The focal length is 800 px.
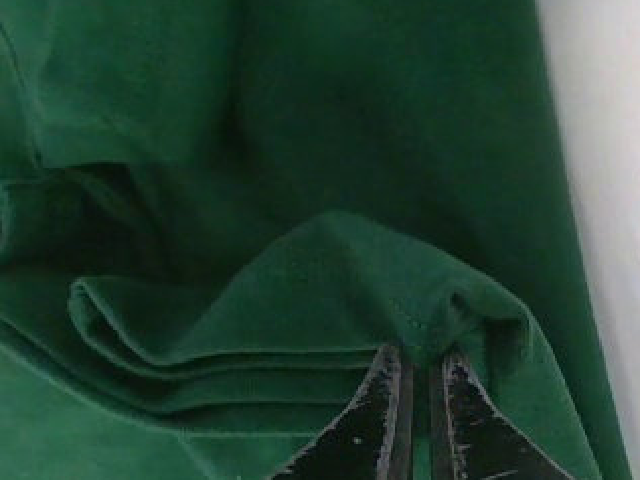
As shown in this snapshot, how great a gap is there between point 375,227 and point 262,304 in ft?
0.098

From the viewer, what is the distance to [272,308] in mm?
175

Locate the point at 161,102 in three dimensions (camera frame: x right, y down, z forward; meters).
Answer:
(-0.036, -0.032, 0.191)

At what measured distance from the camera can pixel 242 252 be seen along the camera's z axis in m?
0.205

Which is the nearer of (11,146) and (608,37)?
(608,37)

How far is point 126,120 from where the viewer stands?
0.639 ft

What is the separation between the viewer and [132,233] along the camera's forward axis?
21.7 cm

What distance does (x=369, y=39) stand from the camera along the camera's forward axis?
0.174m

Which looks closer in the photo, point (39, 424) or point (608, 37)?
point (608, 37)

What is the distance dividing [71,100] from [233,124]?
37 millimetres

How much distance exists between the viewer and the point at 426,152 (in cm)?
17.6

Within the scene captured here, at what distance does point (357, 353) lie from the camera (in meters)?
0.167

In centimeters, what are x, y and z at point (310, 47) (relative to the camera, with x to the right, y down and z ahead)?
(-0.1, -4.3, 18.1)

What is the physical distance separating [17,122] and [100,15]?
0.058m

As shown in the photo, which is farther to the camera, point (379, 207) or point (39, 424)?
point (39, 424)

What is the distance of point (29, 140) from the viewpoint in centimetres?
23.1

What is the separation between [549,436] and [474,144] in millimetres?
65

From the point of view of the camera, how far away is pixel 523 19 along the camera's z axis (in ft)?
0.525

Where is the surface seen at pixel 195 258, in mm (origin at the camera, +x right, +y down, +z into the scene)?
(-31, 4, 213)

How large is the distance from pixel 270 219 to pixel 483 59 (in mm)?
66

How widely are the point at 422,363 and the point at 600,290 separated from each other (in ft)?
0.213
